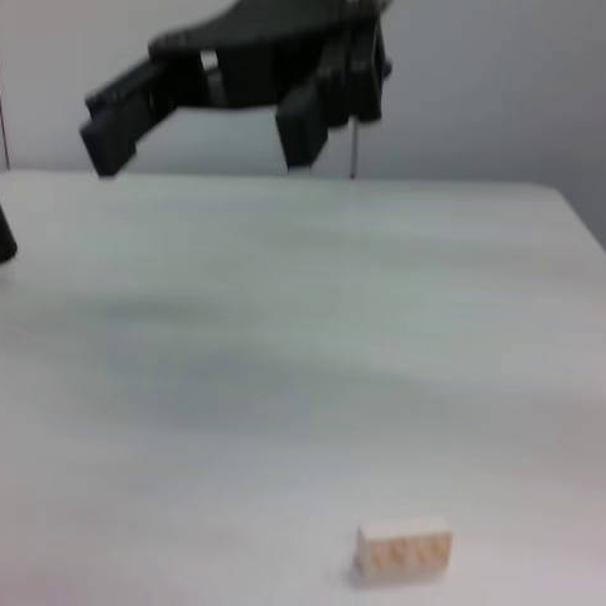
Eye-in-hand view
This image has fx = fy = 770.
the cream block @ 404,551 depth value - 26.9 centimetres.
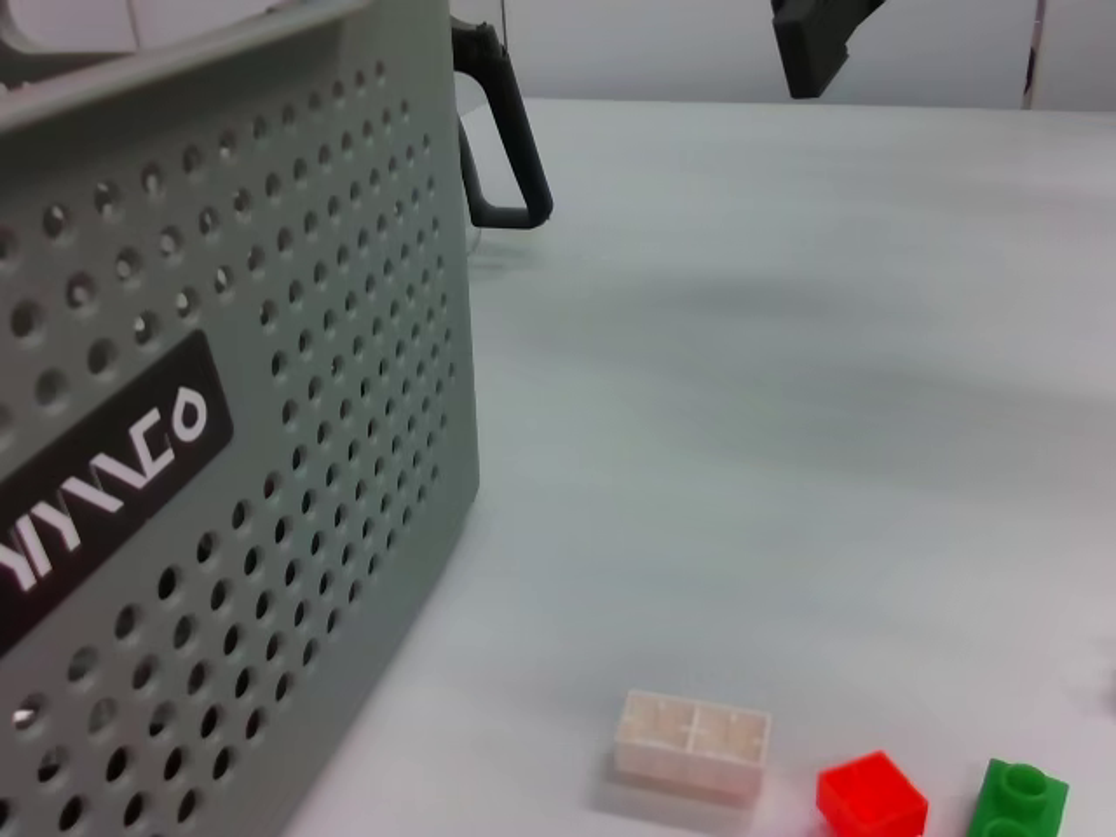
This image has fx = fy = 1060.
the green block @ 1020,801 depth value - 21.2 centimetres.
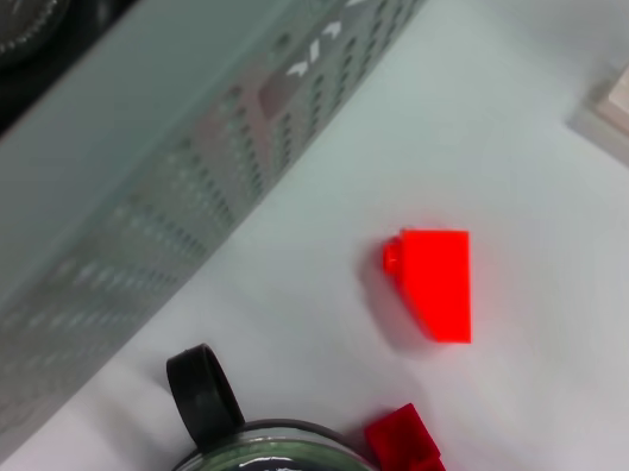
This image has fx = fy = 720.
the red wedge @ 434,282 depth value - 20.2 centimetres.
